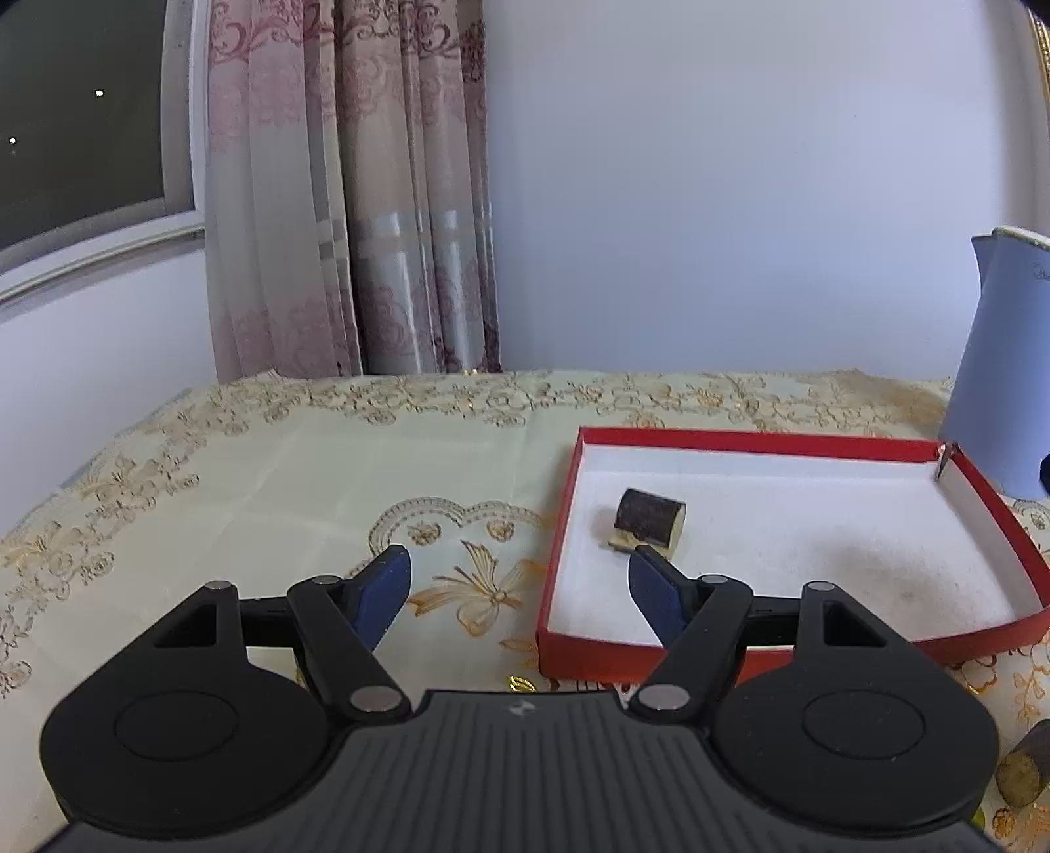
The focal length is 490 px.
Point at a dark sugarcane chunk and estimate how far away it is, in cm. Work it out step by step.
Pixel: (647, 520)
Edge pixels: (615, 516), (680, 534)
Apparent span = sqrt((680 - 615)^2 + (534 - 516)^2) = 67 px
True span: about 3.7 cm
Distance = focal length * true span / apparent span = 490 * 3.7 / 67 = 27.1 cm
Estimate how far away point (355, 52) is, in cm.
58.2
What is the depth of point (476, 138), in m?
1.012
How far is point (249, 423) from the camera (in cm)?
44.5
